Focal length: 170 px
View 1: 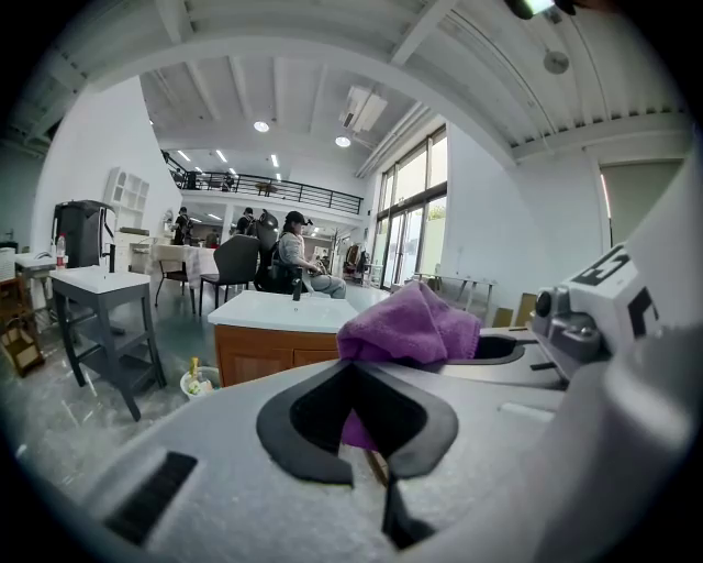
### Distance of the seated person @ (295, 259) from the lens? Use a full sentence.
The image puts the seated person @ (295, 259) at a depth of 1.45 m.

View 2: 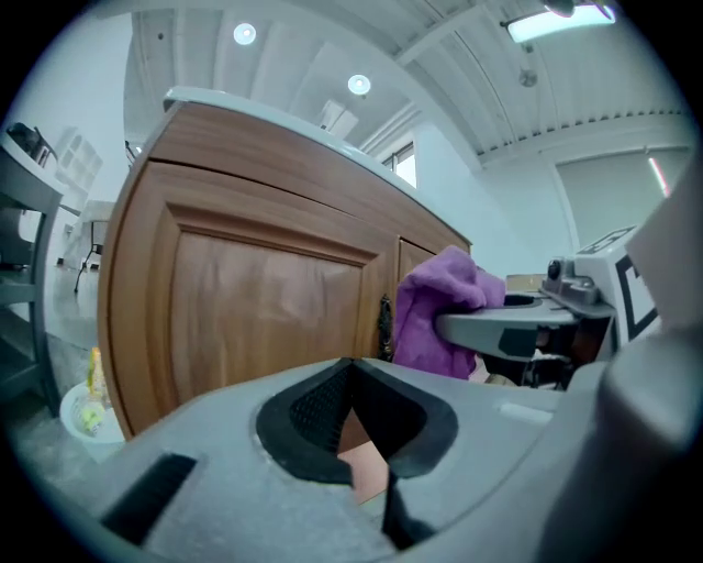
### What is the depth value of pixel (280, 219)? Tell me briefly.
Pixel (280, 219) lies at roughly 0.13 m from the camera.

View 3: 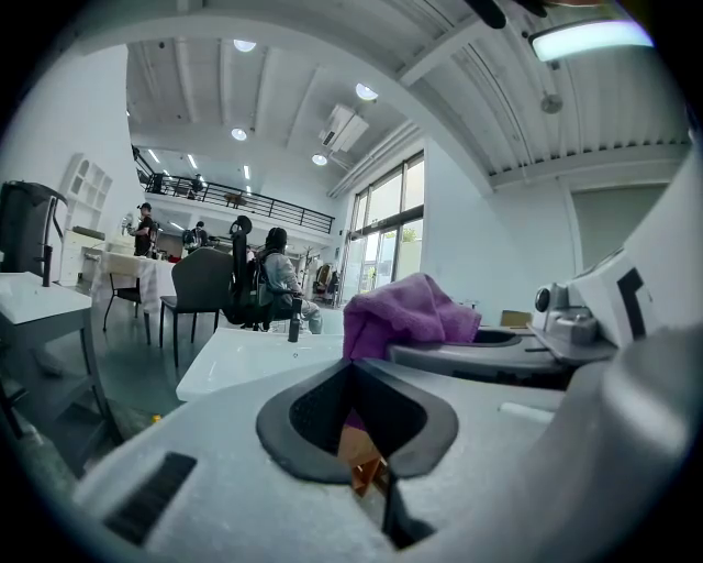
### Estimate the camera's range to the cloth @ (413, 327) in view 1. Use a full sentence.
The cloth @ (413, 327) in view 1 has a depth from the camera of 0.10 m.

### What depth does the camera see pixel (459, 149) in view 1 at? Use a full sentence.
Seen from the camera, pixel (459, 149) in view 1 lies at a depth of 2.37 m.

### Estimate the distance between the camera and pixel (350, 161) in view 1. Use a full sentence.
The z-distance from the camera to pixel (350, 161) in view 1 is 6.21 m.

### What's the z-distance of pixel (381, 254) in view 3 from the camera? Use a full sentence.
Seen from the camera, pixel (381, 254) in view 3 lies at a depth of 4.58 m.

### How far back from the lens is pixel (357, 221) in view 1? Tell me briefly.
The depth of pixel (357, 221) in view 1 is 6.70 m.

